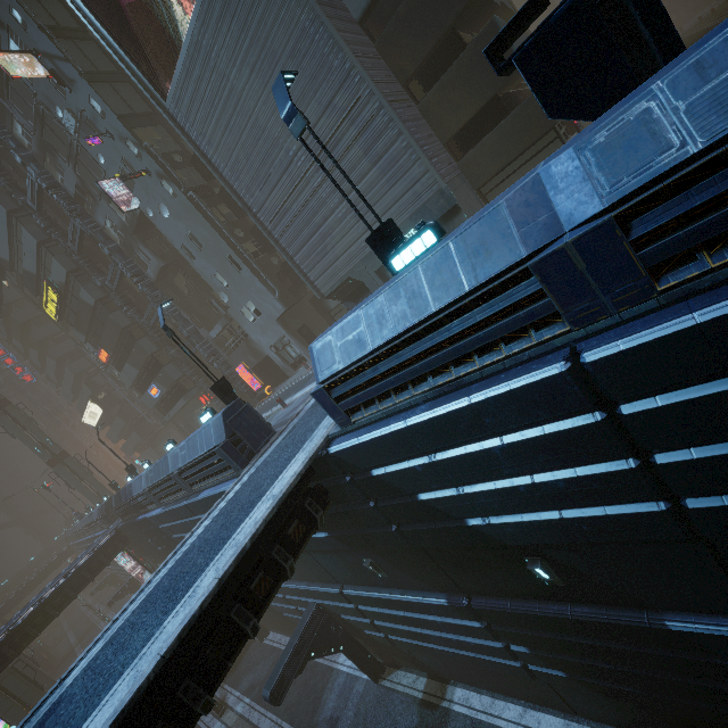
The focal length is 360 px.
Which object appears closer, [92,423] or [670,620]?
[670,620]

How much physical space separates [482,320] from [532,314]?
792mm

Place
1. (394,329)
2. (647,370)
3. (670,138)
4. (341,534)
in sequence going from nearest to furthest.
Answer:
(670,138)
(647,370)
(394,329)
(341,534)

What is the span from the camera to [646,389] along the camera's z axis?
15.1 feet

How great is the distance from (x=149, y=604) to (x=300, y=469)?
175 inches

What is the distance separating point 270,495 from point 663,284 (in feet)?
26.7

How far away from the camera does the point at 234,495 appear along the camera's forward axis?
1078 centimetres

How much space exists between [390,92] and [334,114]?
2428 mm

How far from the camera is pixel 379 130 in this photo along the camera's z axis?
14.6 m

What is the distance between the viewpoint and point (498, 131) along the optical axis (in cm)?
1538

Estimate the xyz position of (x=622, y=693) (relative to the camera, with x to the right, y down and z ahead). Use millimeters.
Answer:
(6360, 8093, 8945)

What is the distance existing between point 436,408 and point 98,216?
33668 mm

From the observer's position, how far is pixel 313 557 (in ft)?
46.1

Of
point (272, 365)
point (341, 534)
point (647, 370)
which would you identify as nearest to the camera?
point (647, 370)

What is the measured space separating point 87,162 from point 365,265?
2315 cm

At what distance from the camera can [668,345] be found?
4215 millimetres

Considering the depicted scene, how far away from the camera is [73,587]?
27297 millimetres

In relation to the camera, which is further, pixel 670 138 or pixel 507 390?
pixel 507 390

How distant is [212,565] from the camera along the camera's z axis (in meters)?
7.39

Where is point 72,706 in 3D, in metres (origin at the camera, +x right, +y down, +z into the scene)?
(-5.22, 6.14, 6.52)

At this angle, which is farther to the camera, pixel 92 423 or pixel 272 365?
pixel 92 423

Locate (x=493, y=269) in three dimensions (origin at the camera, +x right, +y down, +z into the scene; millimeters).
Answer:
(1844, -1357, 5199)

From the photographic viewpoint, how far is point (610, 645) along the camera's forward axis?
8086 mm
